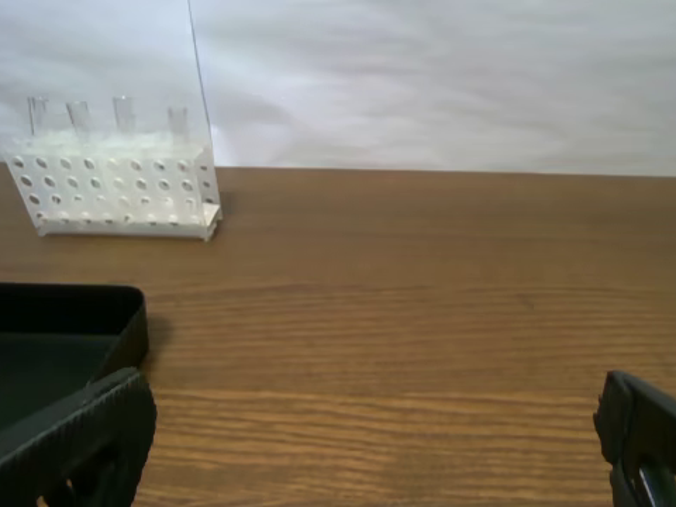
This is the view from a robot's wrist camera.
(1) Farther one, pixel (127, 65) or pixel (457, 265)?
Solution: Pixel (127, 65).
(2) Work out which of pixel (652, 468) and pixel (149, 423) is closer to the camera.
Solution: Pixel (652, 468).
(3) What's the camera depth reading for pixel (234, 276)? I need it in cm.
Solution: 42.4 centimetres.
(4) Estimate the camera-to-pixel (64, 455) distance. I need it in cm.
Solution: 7.4 centimetres.
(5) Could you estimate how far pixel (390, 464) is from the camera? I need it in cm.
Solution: 26.4 centimetres.
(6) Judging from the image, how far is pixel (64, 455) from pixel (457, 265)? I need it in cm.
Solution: 38.9 centimetres.
